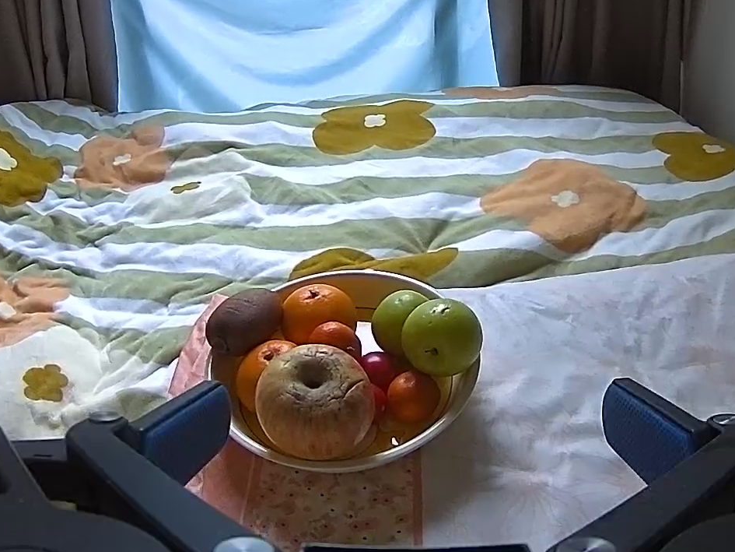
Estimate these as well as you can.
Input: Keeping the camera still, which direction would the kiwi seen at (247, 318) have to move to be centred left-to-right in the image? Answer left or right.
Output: right
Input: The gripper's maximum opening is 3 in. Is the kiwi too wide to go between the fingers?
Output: no
